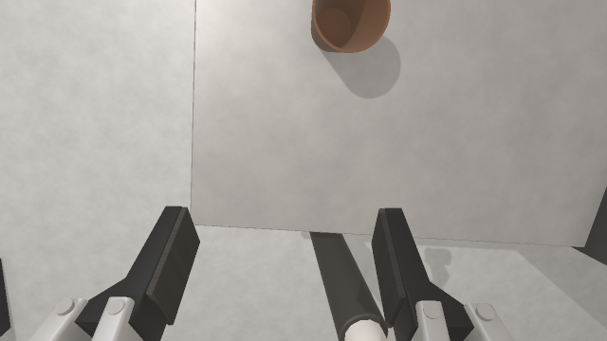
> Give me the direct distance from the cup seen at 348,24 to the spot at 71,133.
Approximately 1030 millimeters.
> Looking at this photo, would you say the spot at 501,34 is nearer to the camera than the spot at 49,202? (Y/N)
Y.
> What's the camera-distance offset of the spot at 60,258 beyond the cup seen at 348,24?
Approximately 707 millimeters.
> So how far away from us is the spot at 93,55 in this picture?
Approximately 975 millimeters.
